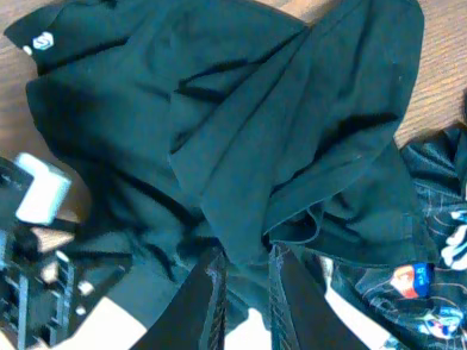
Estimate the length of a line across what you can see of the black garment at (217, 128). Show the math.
True span: about 34.0 cm
Edge pixels: (82, 177), (419, 56)
Apparent span = sqrt((419 - 82)^2 + (177 - 56)^2) = 358 px
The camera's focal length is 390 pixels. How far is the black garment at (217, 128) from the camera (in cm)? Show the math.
Distance from the camera = focal length * true span / apparent span = 390 * 34.0 / 358 = 37.0 cm
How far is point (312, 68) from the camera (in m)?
0.351
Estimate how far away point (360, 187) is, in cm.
35.7
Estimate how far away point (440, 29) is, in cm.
34.7
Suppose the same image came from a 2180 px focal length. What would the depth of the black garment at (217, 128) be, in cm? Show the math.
Distance from the camera = focal length * true span / apparent span = 2180 * 34.0 / 358 = 207.0 cm
